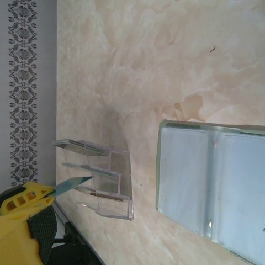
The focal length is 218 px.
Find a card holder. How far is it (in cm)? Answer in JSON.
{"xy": [226, 182], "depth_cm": 17.9}
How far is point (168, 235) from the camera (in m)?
0.25
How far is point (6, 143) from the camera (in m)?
0.62
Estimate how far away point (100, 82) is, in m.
0.38
